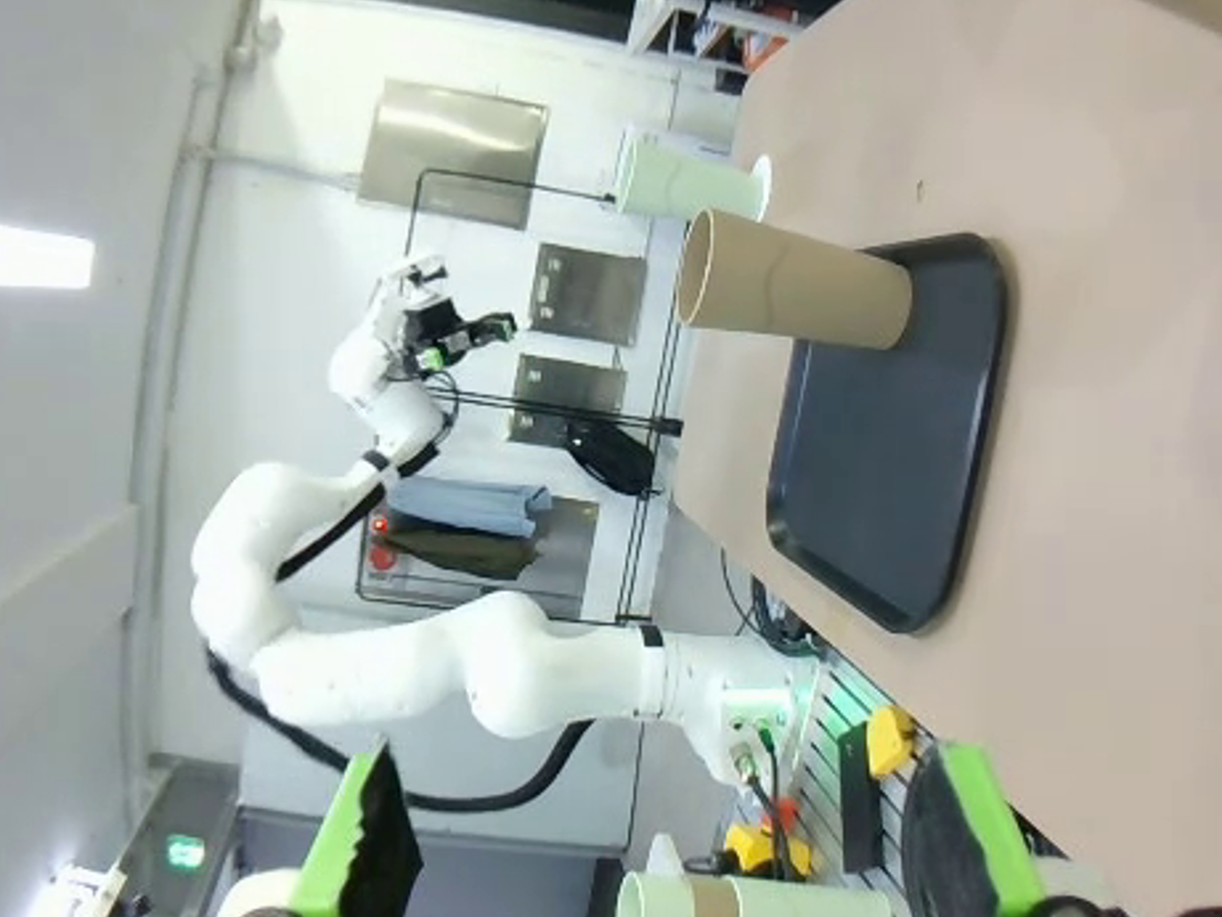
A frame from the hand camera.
the brown cup at [751, 276] actual length = 16.7 centimetres.
gripper opening for the brown cup at [751, 276] = 6.9 centimetres.
the brown cup at [751, 276] z-depth = 63.0 centimetres.
